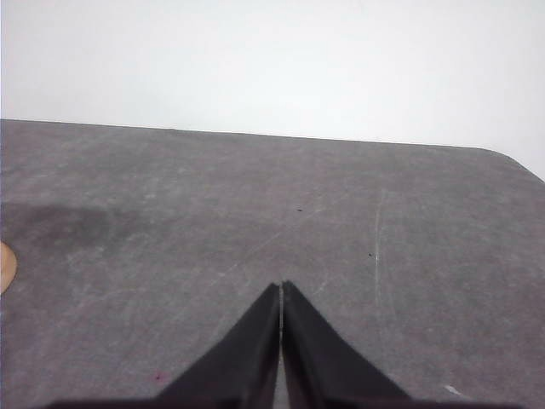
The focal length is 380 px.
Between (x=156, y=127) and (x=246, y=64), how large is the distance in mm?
210

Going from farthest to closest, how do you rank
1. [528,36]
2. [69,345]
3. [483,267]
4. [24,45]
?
[24,45]
[528,36]
[483,267]
[69,345]

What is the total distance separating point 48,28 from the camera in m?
0.655

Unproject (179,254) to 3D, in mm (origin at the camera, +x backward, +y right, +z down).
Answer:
(-374, -98, 50)

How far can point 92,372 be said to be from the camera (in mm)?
253

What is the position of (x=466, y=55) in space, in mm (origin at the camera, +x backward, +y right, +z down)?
(-636, 306, -242)

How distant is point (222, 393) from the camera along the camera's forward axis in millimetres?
68

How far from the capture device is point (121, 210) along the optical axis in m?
0.444

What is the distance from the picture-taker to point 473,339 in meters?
0.295

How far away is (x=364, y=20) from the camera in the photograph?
2.036ft

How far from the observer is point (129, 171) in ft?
1.780

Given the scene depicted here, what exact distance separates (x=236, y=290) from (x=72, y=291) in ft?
0.440

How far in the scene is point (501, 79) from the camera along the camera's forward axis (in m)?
0.650

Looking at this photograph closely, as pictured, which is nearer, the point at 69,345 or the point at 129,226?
the point at 69,345

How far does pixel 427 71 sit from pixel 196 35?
39.2 cm

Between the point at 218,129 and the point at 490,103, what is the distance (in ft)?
1.585

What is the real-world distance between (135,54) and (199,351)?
0.568 meters

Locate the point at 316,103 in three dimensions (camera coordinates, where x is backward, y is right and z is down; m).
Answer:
(-0.688, 0.065, -0.178)

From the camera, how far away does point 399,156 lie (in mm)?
659

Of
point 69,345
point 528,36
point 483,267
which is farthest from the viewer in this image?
point 528,36

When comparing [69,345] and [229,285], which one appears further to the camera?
[229,285]

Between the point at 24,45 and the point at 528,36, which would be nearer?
the point at 528,36

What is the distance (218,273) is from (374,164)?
1.189 feet
